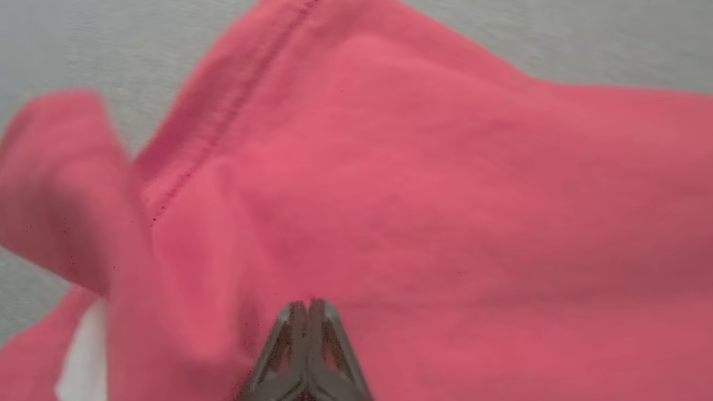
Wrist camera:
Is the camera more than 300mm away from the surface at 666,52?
no

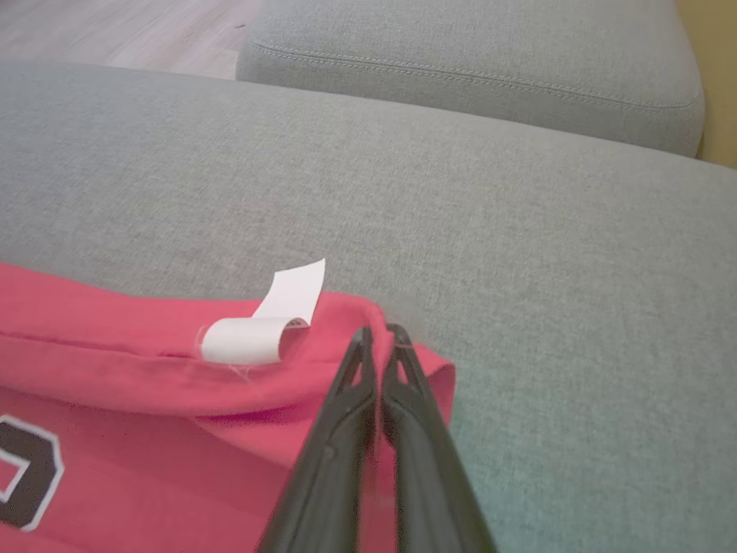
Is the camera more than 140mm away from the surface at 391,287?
yes

